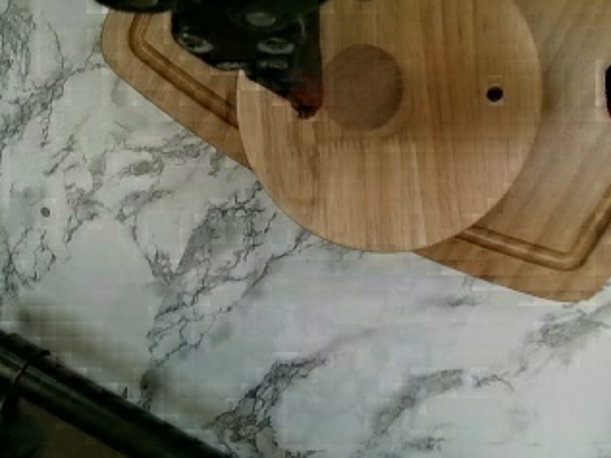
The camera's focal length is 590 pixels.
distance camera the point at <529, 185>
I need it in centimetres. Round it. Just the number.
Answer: 29
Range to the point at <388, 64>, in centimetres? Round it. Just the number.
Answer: 21
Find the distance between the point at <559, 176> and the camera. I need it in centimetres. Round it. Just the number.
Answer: 28
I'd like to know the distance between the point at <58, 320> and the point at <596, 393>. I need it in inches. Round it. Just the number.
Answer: 13
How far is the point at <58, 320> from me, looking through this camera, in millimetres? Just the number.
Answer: 386
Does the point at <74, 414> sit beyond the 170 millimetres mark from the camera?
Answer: Yes.
